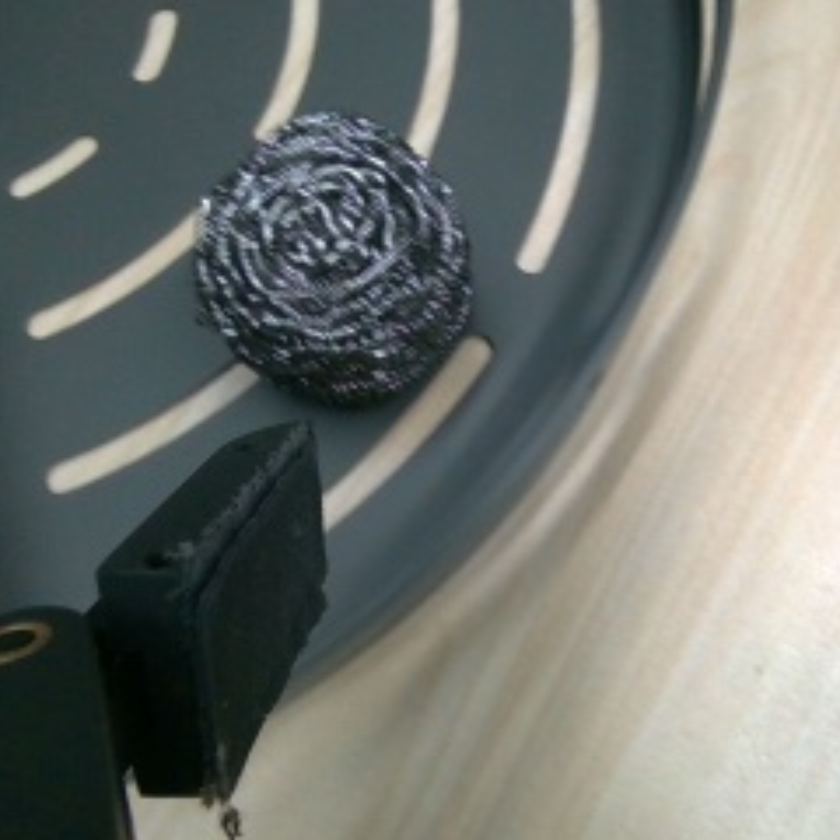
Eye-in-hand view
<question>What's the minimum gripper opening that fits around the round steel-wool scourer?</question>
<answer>0.06m</answer>
